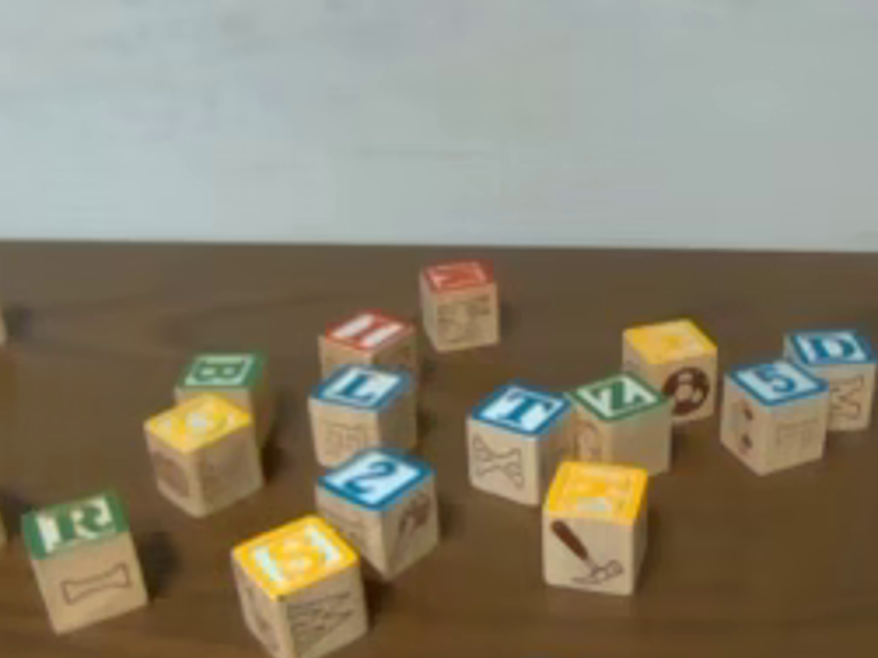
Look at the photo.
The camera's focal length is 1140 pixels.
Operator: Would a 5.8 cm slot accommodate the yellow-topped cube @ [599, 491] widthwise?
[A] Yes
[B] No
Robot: A
